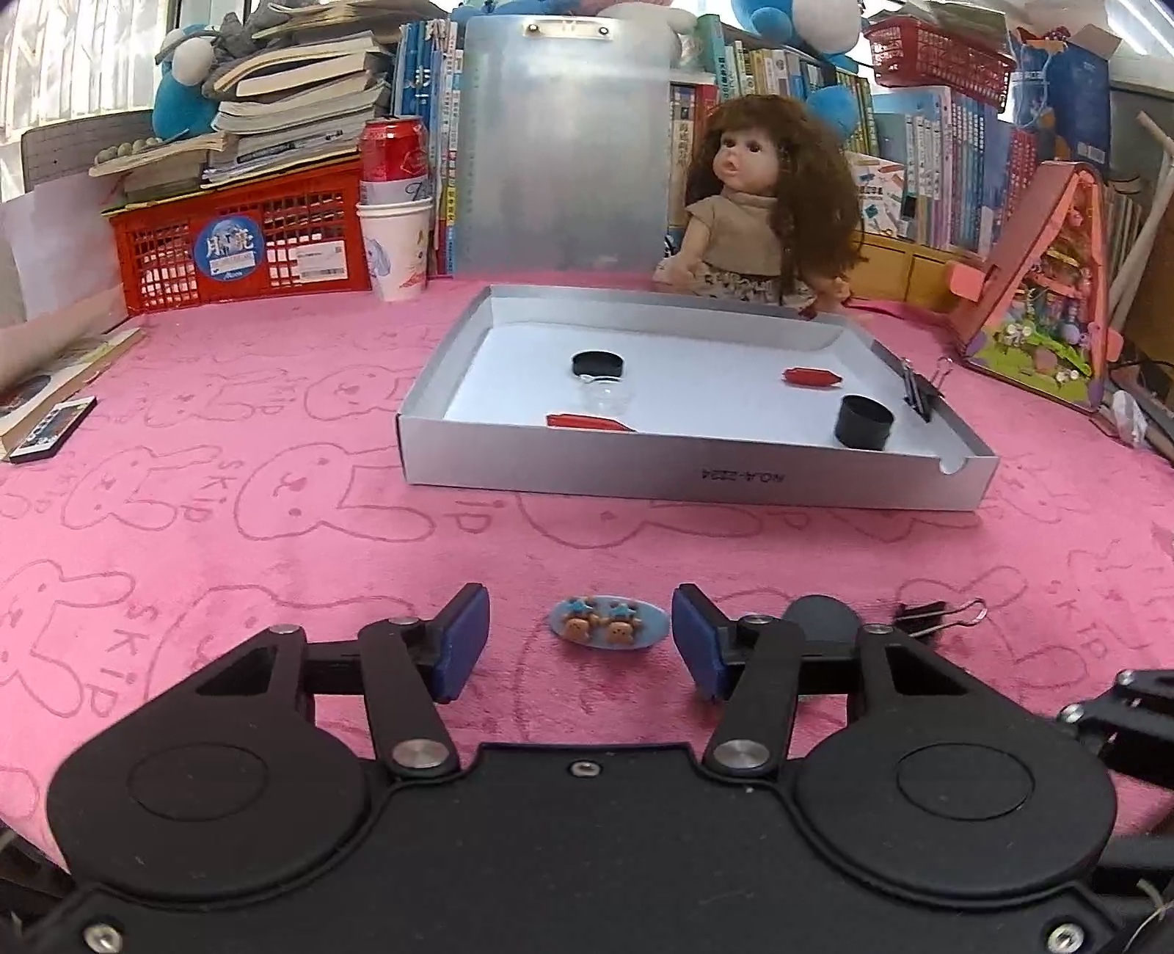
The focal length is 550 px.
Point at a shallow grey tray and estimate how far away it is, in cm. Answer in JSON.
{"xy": [696, 476], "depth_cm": 23.2}
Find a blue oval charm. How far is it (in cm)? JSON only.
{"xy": [608, 622], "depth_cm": 16.7}
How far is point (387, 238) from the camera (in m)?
0.461
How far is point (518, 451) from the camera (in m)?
0.229
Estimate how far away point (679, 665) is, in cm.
16.8
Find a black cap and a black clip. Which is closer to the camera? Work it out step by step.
Black cap: at (598, 363), depth: about 34.9 cm
Black clip: at (935, 616), depth: about 17.2 cm
Depths: 17.2 < 34.9
Closer to the camera: black clip
